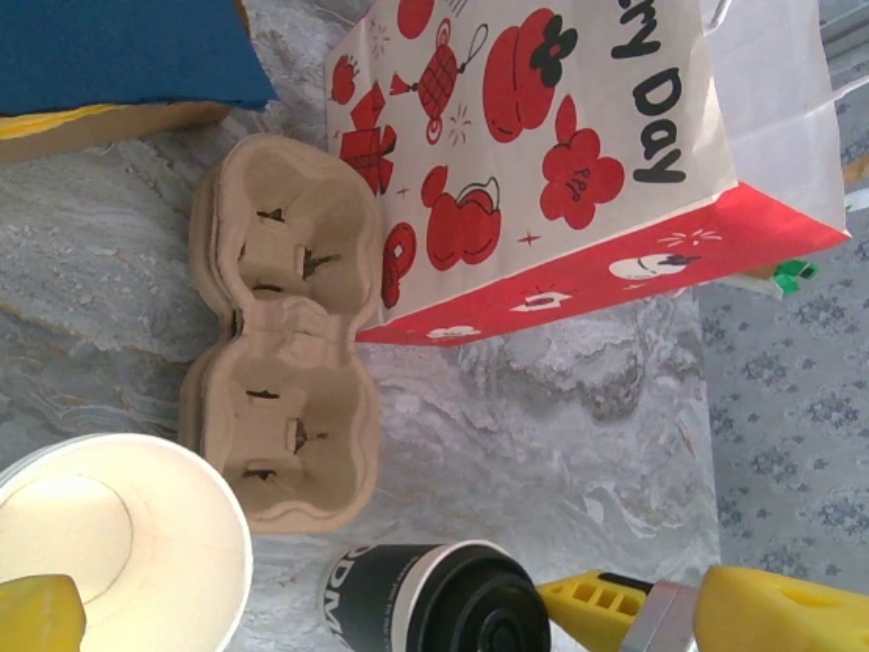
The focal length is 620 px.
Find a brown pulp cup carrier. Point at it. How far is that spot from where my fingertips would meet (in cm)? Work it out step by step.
Where the fingertips would meet: pixel (385, 606), depth ≈ 9.3 cm
Brown pulp cup carrier: pixel (280, 402), depth ≈ 36.5 cm
Forward = object depth - fingertip depth = 36.5 - 9.3 = 27.2 cm
Right of the fingertips ≈ -5.8 cm
Down from the fingertips ≈ -1.9 cm
Total distance = √(forward² + right² + down²) = √(27.2² + (-5.8)² + (-1.9)²) = 27.9 cm
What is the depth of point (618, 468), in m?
0.594
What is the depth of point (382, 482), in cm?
43.0
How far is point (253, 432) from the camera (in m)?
0.352
